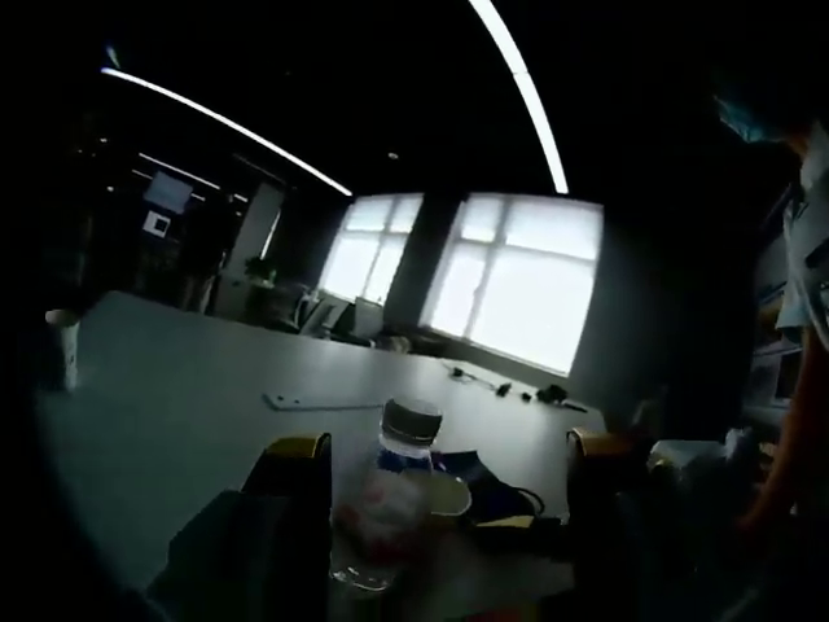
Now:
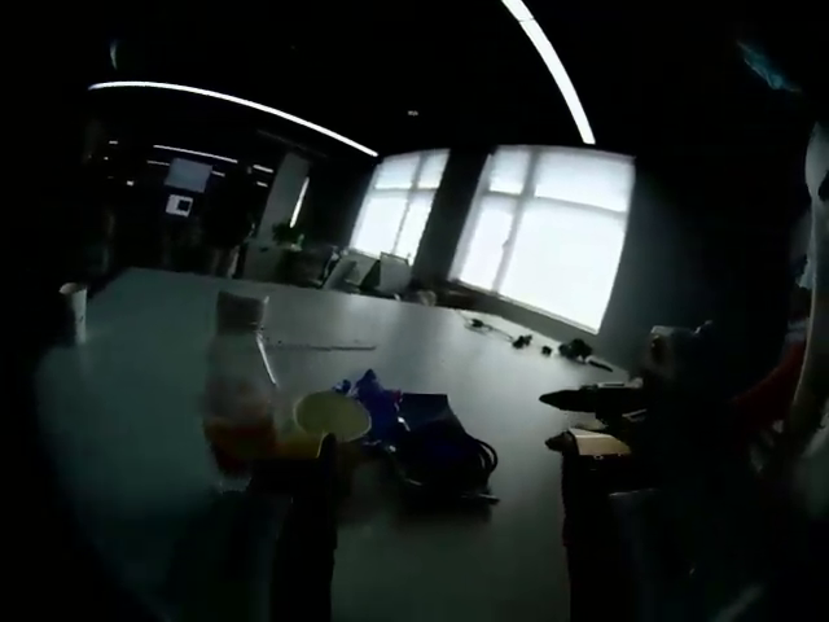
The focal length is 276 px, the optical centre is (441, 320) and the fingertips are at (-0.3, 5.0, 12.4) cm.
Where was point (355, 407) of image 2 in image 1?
[455, 484]
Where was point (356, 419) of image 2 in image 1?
[457, 494]
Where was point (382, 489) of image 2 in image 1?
[465, 547]
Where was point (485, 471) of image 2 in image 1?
[536, 513]
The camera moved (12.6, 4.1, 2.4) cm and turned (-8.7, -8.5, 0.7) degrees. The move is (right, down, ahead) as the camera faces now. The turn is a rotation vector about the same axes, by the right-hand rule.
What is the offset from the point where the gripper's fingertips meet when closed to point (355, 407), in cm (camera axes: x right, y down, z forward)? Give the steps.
In image 1: (455, 484)
Lens distortion: large, but it has little effect on this depth
Corrected for the turn = (455, 484) rotated by (8.7, 8.5, -0.7) degrees = (496, 434)
Disparity in x = 496 - 355 = 141 px
Pixels from centre = 496 - 441 = 55 px
Depth = (focal length * move right - pixels from centre * move ahead) / disparity = (276 * 12.6 - 55 * 2.4) / 141 = (3477.6 - 132) / 141 = 3345.6 / 141 = 23.7 cm
Right of the camera: about -8.0 cm
Down from the camera: about 8.1 cm
From the fingertips = (right, down, depth) - fingertips = (-8.0, 8.1, 23.7) - (-0.3, 5.0, 12.4) = (-7.7, 3.1, 11.3) cm
If I closed now, would that point be between the fingertips? no
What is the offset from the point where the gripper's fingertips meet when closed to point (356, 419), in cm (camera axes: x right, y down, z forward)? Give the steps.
In image 1: (457, 494)
Lens distortion: large, but it has little effect on this depth
Corrected for the turn = (457, 494) rotated by (8.7, 8.5, -0.7) degrees = (498, 442)
Disparity in x = 498 - 356 = 142 px
Pixels from centre = 498 - 441 = 57 px
Depth = (focal length * move right - pixels from centre * move ahead) / disparity = (276 * 12.6 - 57 * 2.4) / 142 = (3477.6 - 136.8) / 142 = 3340.8 / 142 = 23.5 cm
Right of the camera: about -7.9 cm
Down from the camera: about 9.1 cm
From the fingertips = (right, down, depth) - fingertips = (-7.9, 9.1, 23.5) - (-0.3, 5.0, 12.4) = (-7.6, 4.1, 11.1) cm
If I closed now, would that point be between the fingertips? no
